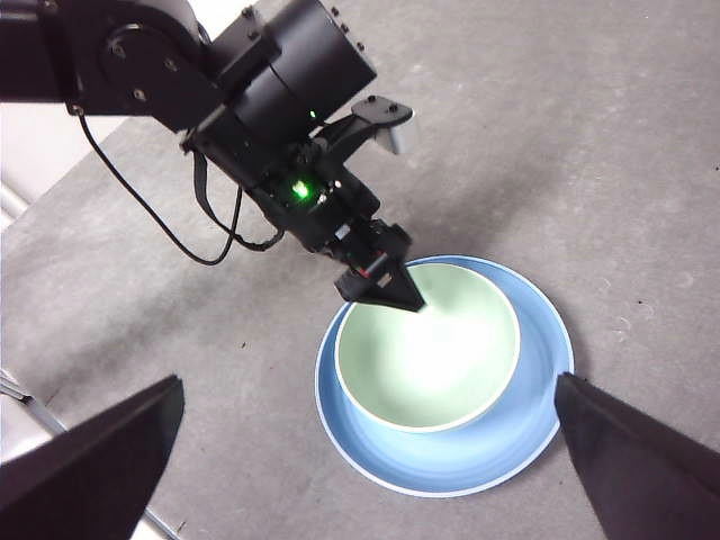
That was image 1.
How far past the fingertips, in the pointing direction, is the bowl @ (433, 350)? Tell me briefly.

264 millimetres or so.

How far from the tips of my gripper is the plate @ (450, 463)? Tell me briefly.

274 millimetres, roughly.

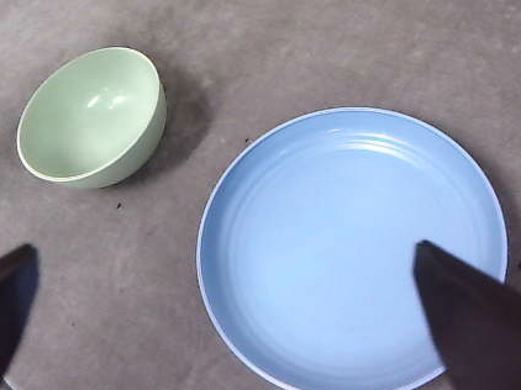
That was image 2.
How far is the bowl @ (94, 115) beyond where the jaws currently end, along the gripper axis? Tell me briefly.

406 millimetres ahead.

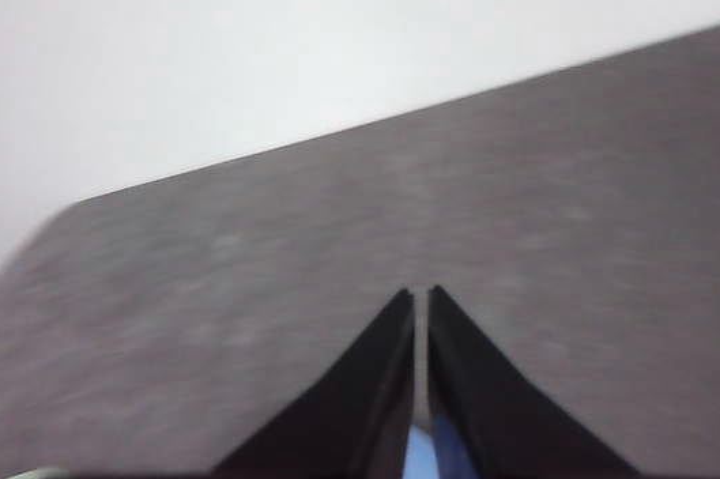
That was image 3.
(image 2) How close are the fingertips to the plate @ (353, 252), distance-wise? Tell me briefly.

About 276 millimetres.

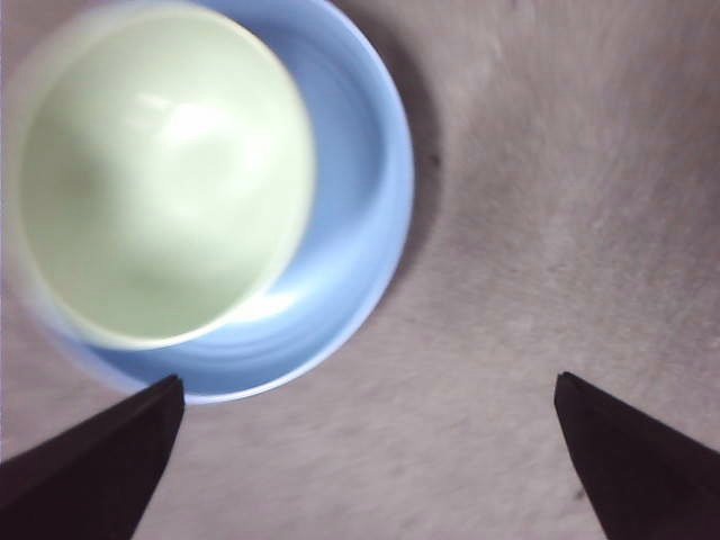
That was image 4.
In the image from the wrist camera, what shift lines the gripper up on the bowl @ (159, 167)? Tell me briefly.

108 millimetres left and 26 millimetres up.

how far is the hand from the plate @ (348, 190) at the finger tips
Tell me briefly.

About 141 millimetres straight-line.

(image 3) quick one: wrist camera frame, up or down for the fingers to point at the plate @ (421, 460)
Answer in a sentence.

Camera frame says down.

